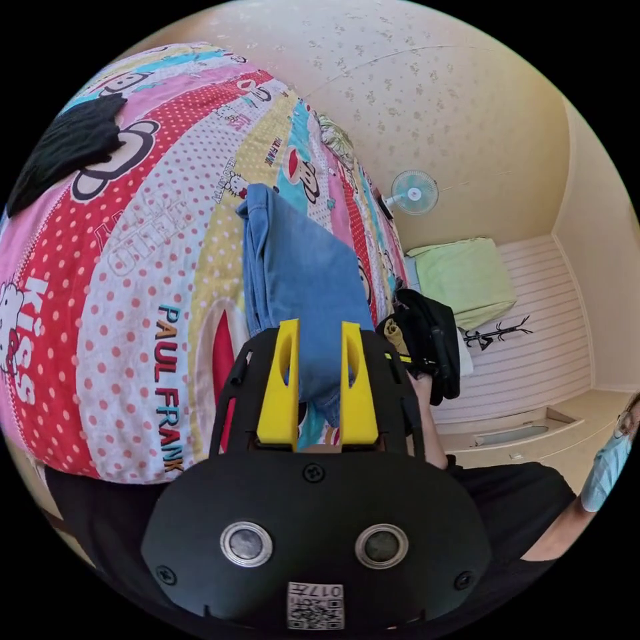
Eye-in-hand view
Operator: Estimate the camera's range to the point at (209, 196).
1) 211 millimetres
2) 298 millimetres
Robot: 1
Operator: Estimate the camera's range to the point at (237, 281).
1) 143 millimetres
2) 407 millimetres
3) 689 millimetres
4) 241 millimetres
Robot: 4
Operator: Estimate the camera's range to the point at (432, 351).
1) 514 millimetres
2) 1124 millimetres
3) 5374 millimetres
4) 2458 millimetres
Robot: 1
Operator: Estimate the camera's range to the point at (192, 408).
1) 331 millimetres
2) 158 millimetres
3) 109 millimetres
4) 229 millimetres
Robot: 2
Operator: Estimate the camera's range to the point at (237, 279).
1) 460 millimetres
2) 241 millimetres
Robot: 2
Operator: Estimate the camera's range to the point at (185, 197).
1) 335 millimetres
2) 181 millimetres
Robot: 2
